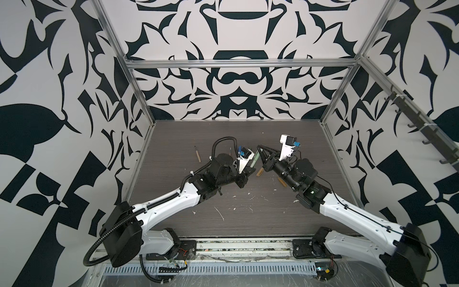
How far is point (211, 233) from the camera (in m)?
0.793
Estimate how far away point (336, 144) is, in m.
1.182
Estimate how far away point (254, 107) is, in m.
1.221
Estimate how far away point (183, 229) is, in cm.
80.8
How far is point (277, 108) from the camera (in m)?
1.244
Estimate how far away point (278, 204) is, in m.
0.881
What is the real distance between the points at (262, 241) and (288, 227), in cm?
13.5
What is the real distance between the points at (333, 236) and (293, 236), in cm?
20.4
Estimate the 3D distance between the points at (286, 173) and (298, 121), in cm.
78.2
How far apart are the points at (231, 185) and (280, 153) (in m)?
0.409
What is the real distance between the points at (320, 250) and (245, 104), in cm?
86.0
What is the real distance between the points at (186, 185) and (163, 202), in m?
0.097
